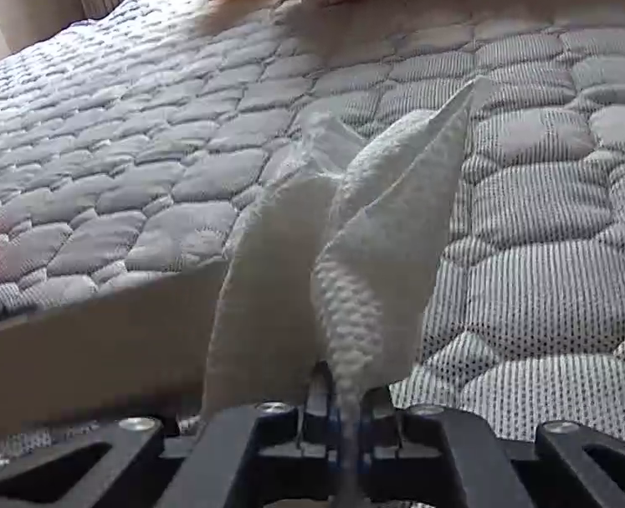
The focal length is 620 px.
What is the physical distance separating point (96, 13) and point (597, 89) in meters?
2.305

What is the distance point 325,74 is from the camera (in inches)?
21.36

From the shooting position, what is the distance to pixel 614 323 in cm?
21.1

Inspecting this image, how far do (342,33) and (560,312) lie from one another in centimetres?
48.1

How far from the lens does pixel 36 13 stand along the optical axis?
211.3cm

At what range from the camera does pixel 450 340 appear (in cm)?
23.5

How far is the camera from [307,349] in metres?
0.133

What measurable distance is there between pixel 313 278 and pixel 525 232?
0.173m

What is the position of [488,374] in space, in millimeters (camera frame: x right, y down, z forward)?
(62, 43, 213)

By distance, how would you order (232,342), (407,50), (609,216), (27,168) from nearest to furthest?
(232,342) < (609,216) < (407,50) < (27,168)

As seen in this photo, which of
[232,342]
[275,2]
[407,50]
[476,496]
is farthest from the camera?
[275,2]

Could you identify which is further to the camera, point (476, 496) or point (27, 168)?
point (27, 168)

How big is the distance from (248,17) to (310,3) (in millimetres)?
128

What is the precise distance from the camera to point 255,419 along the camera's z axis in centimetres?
9.2

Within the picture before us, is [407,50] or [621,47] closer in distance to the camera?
[621,47]

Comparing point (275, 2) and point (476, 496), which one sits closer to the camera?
point (476, 496)

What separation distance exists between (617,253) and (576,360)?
65mm

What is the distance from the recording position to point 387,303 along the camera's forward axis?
0.129 m

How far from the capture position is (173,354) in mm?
156

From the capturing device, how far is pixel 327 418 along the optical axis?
10.3cm

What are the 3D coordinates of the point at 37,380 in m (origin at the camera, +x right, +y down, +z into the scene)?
(-0.081, 0.037, 0.168)

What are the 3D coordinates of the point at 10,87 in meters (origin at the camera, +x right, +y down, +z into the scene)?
(-0.593, -0.319, 1.086)

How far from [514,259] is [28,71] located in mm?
1198
